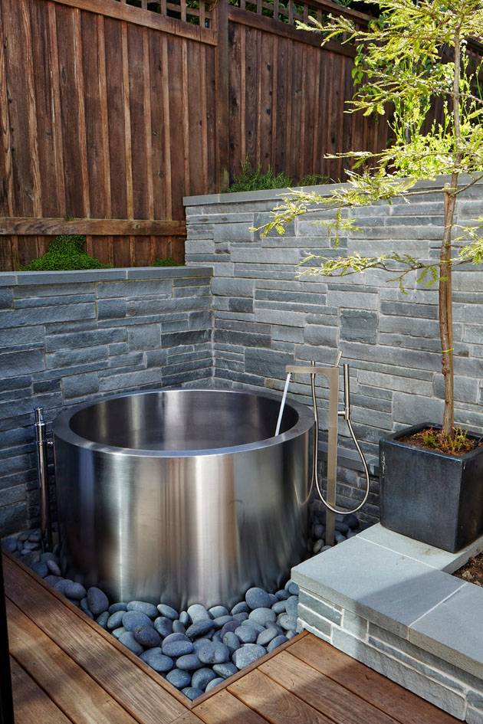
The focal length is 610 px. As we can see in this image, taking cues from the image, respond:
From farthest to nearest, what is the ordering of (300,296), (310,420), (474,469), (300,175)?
(300,175)
(300,296)
(310,420)
(474,469)

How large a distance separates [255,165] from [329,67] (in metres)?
1.04

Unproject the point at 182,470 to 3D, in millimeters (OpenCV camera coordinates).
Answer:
(-218, 397, 2250)

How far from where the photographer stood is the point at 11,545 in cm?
278

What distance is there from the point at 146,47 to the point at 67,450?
91.9 inches

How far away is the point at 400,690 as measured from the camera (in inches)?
69.6

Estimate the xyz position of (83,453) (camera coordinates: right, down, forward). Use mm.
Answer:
(-605, 354, 2355)

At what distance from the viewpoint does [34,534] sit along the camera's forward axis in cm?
288

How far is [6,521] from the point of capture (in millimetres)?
2830

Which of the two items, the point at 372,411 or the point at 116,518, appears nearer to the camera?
the point at 116,518

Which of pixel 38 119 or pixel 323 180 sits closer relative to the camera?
pixel 38 119

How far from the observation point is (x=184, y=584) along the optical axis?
234 centimetres

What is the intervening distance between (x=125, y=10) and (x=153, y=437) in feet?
7.48

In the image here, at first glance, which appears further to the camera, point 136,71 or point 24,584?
point 136,71

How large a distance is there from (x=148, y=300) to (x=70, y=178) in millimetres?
760

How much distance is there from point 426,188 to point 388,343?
70 centimetres

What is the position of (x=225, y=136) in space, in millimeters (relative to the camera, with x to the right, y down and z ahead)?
(-98, -1404, 3818)

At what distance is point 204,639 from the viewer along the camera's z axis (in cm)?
214

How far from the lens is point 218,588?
236 cm

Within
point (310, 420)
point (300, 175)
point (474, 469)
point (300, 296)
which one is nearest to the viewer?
point (474, 469)

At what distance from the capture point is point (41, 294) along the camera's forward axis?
2865 millimetres

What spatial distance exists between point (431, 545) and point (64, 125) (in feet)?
8.73

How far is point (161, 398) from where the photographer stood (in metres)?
3.12
